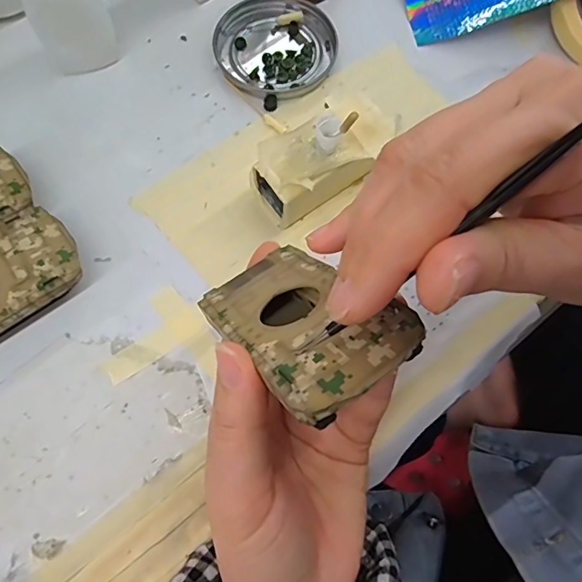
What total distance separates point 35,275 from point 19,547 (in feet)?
0.424

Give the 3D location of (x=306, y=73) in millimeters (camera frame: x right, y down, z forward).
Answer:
(10, -143, 312)

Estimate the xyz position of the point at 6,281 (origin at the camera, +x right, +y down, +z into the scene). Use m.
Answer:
(-0.143, -0.005, 0.242)

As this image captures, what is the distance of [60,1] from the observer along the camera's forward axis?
267 mm

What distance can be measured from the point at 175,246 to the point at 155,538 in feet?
0.487

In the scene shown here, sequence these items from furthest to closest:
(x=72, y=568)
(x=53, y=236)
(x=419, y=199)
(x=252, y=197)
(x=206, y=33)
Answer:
(x=206, y=33), (x=252, y=197), (x=53, y=236), (x=72, y=568), (x=419, y=199)

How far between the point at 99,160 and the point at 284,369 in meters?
0.207

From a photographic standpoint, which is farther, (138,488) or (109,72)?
(109,72)

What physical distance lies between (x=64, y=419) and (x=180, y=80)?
0.709 ft

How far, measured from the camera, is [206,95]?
1.003ft

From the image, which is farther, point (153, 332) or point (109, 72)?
point (109, 72)

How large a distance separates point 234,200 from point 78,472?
0.166 meters

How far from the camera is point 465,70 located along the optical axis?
1.054 feet

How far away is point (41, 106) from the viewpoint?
0.302 meters

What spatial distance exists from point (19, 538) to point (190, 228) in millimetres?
175

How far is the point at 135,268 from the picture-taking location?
27.1 centimetres

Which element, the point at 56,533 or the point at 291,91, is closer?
the point at 56,533

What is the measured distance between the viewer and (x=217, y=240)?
277 millimetres

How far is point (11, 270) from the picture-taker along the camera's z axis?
0.799ft

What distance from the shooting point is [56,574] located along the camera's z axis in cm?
22.5

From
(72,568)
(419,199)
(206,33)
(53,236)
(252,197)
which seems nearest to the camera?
(419,199)

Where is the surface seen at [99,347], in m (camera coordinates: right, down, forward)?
(-0.102, 0.030, 0.257)

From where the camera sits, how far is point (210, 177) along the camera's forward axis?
0.949 ft
